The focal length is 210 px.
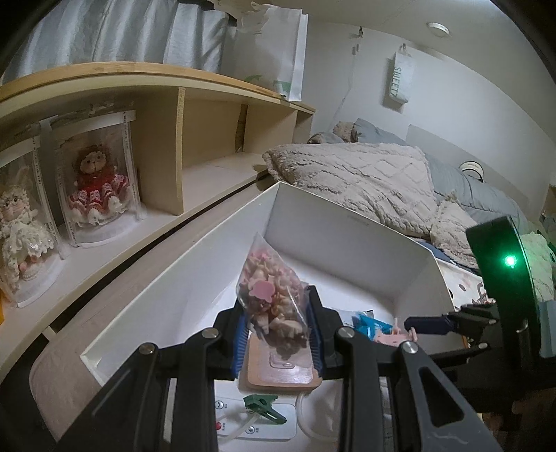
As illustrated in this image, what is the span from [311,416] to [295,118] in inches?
38.57

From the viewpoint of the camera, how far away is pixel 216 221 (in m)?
0.449

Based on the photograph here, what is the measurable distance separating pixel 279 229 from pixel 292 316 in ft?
0.824

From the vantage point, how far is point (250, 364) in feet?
0.584

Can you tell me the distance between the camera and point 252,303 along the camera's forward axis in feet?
0.309

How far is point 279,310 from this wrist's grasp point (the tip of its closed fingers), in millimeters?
39

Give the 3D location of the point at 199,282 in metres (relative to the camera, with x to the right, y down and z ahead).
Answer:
(-0.069, 0.039, 0.182)

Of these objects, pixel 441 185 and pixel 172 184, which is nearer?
pixel 172 184

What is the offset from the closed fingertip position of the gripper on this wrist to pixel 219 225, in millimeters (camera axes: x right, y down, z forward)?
(-47, -46, 46)

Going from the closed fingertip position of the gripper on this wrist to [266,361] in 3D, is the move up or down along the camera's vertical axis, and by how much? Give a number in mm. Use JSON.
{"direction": "down", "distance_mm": 84}

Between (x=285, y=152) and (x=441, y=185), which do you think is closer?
(x=285, y=152)

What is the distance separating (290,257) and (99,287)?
0.321 meters

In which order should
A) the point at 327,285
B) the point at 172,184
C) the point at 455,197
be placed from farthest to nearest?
the point at 455,197
the point at 172,184
the point at 327,285

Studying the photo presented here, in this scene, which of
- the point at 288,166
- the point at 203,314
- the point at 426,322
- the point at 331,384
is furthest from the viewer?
the point at 288,166

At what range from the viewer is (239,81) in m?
0.383

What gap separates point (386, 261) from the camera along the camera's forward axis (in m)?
0.296

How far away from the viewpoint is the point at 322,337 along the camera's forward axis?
0.075m

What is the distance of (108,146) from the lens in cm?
27.7

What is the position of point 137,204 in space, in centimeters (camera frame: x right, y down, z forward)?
(-26.0, -6.4, 33.7)

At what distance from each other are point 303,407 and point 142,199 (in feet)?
1.573

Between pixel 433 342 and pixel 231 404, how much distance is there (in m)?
0.222

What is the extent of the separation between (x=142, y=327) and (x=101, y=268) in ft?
0.707

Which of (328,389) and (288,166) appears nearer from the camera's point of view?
(328,389)

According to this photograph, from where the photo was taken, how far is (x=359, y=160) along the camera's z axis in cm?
61.8

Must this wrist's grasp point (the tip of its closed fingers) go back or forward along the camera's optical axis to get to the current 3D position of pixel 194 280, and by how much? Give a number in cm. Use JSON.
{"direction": "forward", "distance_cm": 3.8}

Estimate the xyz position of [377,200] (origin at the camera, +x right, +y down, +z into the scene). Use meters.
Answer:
(0.279, -0.106, 0.534)

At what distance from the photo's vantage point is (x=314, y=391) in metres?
0.176
